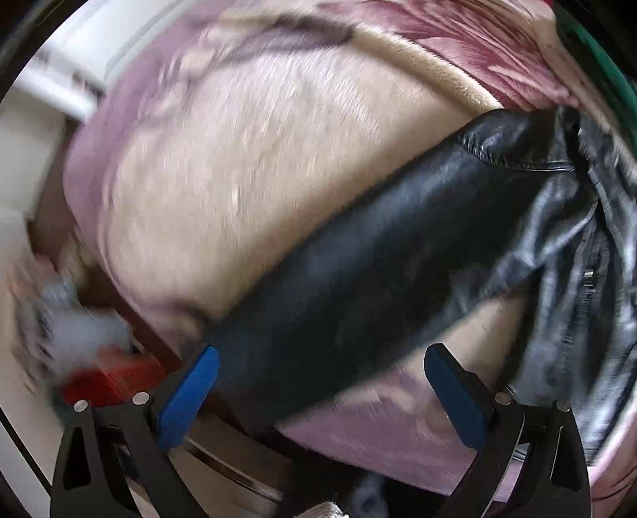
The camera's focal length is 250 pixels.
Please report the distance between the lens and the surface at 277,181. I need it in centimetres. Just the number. 21.0
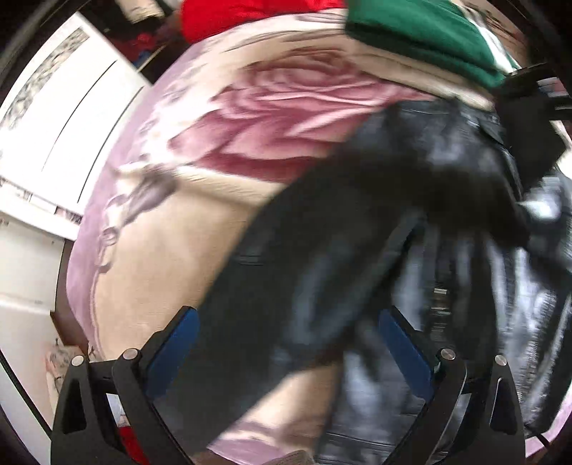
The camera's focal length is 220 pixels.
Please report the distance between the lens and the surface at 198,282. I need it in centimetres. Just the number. 25.1
